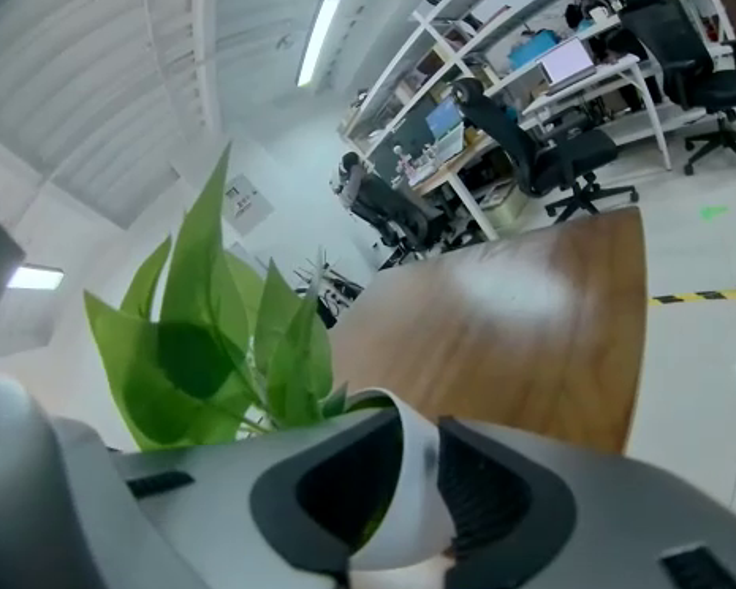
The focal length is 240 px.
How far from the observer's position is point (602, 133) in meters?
0.776

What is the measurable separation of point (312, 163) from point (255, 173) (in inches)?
29.27

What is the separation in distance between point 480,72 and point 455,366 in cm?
259.1

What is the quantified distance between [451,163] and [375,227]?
1465 mm

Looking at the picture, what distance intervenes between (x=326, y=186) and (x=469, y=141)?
6.489ft

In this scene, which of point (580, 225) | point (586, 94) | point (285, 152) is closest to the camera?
point (580, 225)

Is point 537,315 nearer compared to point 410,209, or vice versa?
point 537,315

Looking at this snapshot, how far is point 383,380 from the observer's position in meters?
0.301

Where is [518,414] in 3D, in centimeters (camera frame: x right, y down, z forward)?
(10.3, 8.7, 13.8)

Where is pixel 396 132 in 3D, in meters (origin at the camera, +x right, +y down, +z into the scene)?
(0.232, -1.673, 2.180)

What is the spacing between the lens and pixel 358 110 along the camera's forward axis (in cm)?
261.8

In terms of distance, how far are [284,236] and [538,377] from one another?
289.4 centimetres

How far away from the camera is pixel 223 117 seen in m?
2.413

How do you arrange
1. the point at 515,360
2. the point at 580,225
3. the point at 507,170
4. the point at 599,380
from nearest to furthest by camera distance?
the point at 599,380
the point at 515,360
the point at 580,225
the point at 507,170

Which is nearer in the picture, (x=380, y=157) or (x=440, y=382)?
(x=440, y=382)

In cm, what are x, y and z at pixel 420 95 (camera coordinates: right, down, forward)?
(43.6, -201.4, 196.1)

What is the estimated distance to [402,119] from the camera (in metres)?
2.090

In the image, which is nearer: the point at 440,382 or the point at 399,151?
the point at 440,382

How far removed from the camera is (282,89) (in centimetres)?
272.4

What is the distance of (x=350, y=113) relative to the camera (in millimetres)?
2736

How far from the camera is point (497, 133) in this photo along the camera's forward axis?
0.977 metres

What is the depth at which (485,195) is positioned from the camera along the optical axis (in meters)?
2.083

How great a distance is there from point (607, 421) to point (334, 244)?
3.040 m
